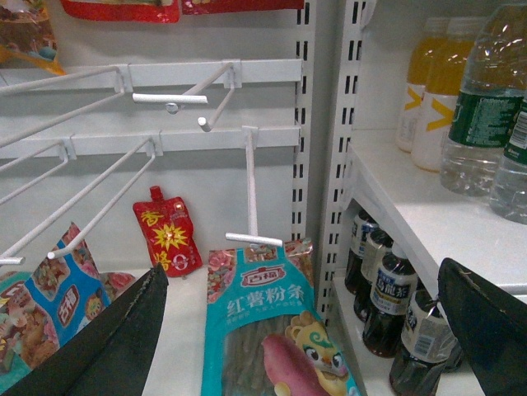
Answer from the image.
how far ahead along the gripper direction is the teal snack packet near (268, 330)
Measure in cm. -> 23.4
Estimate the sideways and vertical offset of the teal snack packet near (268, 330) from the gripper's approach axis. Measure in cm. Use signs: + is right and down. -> -1.0, 31.3
